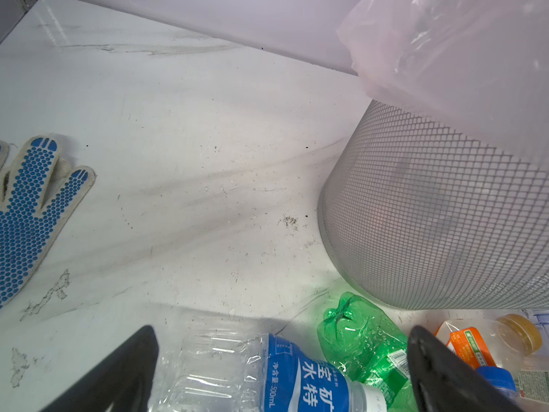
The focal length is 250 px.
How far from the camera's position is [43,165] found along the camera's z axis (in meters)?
0.27

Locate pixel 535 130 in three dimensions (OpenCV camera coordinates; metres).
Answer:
(0.098, -0.026, 0.088)

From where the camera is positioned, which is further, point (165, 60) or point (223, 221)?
point (165, 60)

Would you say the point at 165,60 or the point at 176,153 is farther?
the point at 165,60

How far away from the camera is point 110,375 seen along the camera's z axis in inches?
2.88

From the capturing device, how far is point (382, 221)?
0.22m

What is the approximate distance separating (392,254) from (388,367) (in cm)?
11.8

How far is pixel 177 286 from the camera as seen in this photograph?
0.882ft

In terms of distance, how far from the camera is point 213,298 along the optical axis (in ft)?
0.89

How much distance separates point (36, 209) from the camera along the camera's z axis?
266 mm

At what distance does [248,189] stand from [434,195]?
22.1 centimetres

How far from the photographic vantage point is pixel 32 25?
36.7cm

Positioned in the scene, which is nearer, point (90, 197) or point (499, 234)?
point (499, 234)

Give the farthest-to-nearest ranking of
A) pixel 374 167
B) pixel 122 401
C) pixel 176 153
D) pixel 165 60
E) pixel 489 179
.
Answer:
pixel 165 60, pixel 176 153, pixel 374 167, pixel 489 179, pixel 122 401

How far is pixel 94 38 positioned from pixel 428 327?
0.60 metres

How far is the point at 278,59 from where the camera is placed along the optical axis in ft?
1.47

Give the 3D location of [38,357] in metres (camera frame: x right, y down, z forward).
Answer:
(-0.203, 0.123, 0.227)

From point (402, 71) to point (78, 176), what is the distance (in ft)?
1.09

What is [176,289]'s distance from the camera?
0.27m

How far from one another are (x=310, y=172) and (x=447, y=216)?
0.22 metres

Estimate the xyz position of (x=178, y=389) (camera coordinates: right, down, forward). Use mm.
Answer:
(-86, 155, 233)

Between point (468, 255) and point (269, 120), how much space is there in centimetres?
30.4

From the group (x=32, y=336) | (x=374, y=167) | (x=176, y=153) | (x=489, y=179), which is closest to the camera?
(x=489, y=179)
